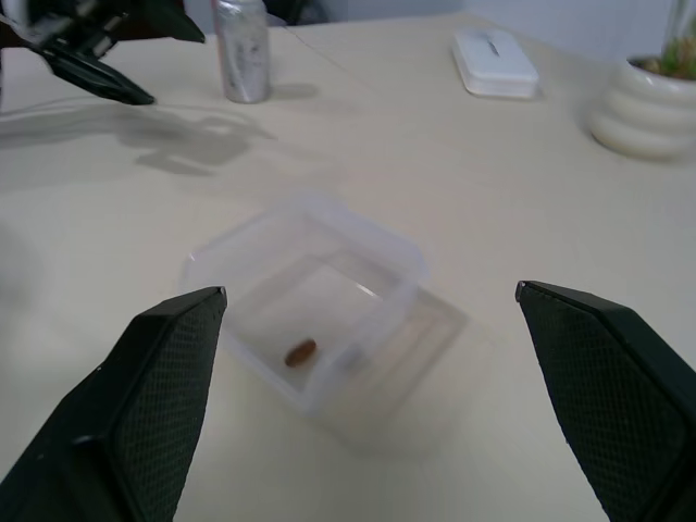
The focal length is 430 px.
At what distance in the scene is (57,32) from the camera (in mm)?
314

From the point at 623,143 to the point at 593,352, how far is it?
18.96 inches

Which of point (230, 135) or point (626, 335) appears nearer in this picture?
point (626, 335)

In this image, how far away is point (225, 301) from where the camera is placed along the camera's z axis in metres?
0.105

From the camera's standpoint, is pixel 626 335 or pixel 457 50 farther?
pixel 457 50

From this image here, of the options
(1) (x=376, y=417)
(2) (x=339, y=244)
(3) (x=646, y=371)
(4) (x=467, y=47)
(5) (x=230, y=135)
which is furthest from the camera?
(4) (x=467, y=47)

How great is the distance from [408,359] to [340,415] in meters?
0.054

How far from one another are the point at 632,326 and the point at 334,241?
0.261m

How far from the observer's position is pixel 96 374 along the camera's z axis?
0.063 metres

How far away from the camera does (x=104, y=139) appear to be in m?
0.419

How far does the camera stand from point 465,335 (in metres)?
0.270

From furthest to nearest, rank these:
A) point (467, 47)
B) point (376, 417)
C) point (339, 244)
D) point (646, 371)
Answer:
point (467, 47), point (339, 244), point (376, 417), point (646, 371)

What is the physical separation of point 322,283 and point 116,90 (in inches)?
8.86

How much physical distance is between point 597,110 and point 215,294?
20.53 inches

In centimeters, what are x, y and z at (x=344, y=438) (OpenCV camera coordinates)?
(0.2, 9.2, 21.6)

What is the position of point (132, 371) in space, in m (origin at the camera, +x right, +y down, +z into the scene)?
(-0.030, 0.017, 0.063)

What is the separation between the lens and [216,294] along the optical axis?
10.0cm

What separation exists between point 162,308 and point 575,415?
8.0cm

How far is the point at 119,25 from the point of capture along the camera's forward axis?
338mm

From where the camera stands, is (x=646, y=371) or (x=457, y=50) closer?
(x=646, y=371)

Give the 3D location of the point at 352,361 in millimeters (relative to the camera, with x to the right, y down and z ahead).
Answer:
(8, 61, 251)

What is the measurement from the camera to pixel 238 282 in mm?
292

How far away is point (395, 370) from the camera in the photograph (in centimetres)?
24.8
